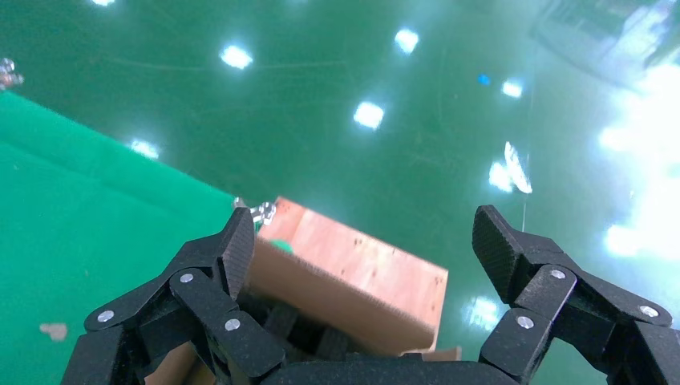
Range to pixel 364,207?
1. 57.3 cm
2. 27.5 cm
Answer: 1. 57.3 cm
How far is pixel 252,25 located from pixel 59,247?
1. 163.6 cm
2. 49.2 cm
3. 298.4 cm
4. 89.7 cm
Answer: 2. 49.2 cm
What depth does the camera see pixel 252,25 at?
1. 66.9 cm
2. 39.8 cm
Answer: 1. 66.9 cm
Pixel 105,71 or pixel 53,194, farther from camera?
1. pixel 105,71
2. pixel 53,194
Answer: 1. pixel 105,71
Measure how much further back pixel 303,100 is relative to pixel 59,247.
1. 10.6 cm
2. 17.7 cm
3. 29.6 cm
Answer: 2. 17.7 cm
Can you tell how far pixel 29,234 is from the camera?
1. 22.1 cm
2. 91.4 cm
3. 44.9 cm
4. 186.1 cm
Answer: 3. 44.9 cm
